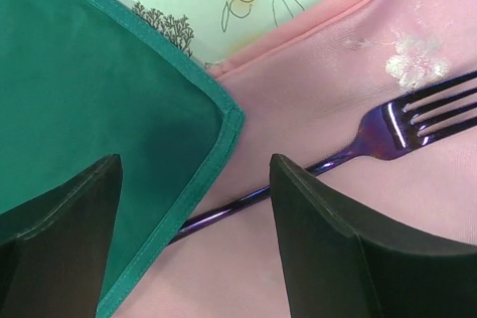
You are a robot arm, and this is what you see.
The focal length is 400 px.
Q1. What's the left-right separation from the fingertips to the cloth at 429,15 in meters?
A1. 0.094 m right

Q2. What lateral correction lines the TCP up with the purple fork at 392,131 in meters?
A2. 0.084 m right

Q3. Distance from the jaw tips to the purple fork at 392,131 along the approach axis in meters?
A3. 0.021 m

